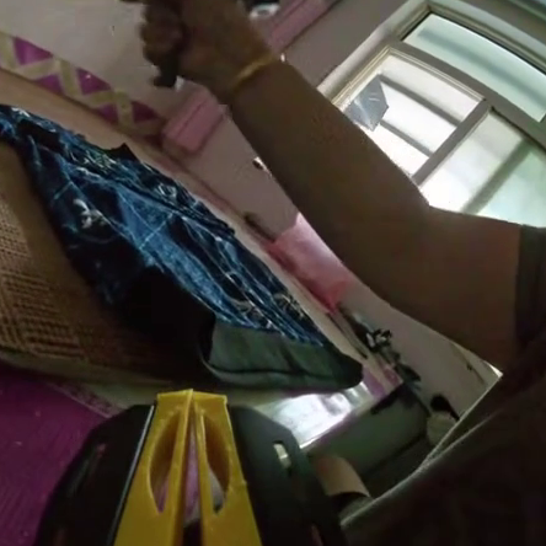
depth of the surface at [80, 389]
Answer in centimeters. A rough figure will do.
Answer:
Approximately 18 cm.
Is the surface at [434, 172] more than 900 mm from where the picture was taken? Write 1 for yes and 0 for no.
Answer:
1
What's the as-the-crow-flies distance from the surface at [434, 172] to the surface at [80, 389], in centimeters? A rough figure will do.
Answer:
It's about 223 cm.
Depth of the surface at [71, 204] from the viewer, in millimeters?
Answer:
345 mm, roughly.
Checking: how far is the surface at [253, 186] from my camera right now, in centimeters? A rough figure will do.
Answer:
It's 217 cm away.
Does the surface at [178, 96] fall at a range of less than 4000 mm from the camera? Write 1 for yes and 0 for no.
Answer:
1
